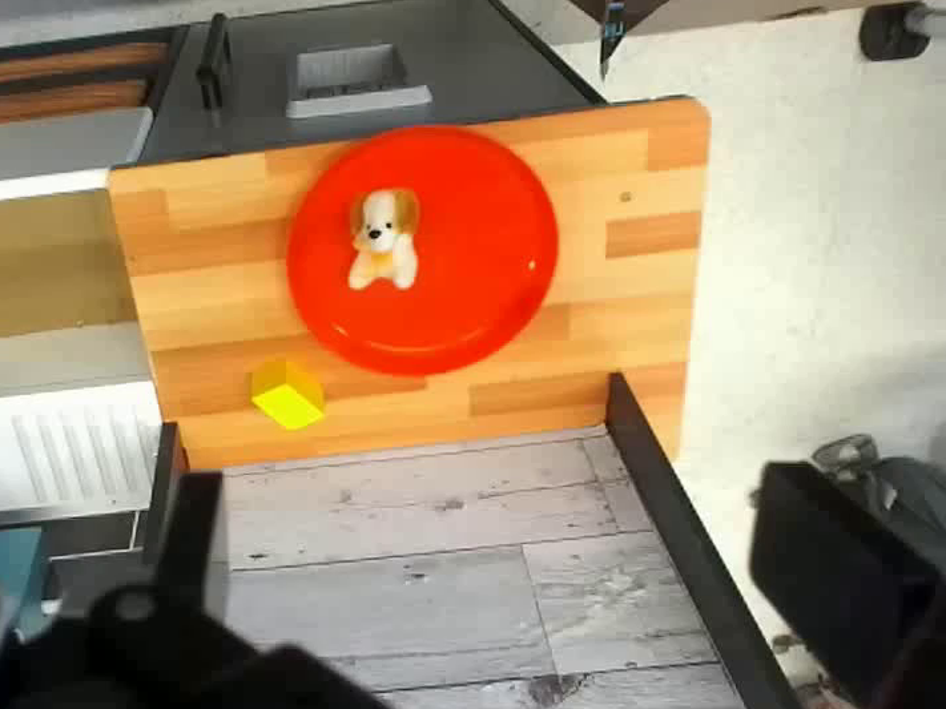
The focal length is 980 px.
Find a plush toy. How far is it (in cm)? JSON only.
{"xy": [385, 218], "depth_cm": 60.4}
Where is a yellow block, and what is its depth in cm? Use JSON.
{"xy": [284, 389], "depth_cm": 70.1}
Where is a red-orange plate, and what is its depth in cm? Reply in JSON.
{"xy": [426, 329], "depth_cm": 68.2}
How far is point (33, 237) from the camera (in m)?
0.752
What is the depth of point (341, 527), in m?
0.696
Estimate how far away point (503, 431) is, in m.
0.734
